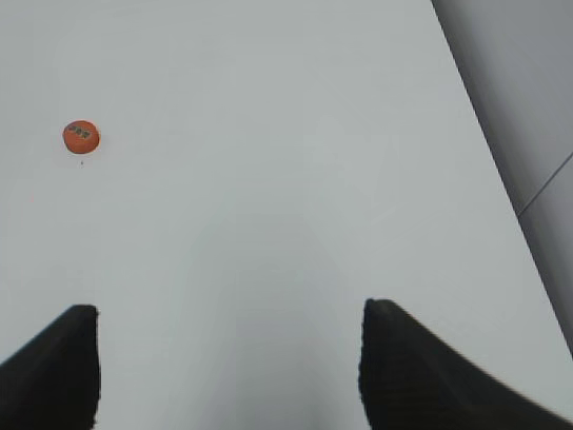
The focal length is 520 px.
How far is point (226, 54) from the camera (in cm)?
52.6
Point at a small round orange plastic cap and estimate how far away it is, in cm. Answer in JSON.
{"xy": [80, 134], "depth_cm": 45.3}
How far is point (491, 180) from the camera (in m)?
0.451
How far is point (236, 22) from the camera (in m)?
0.551
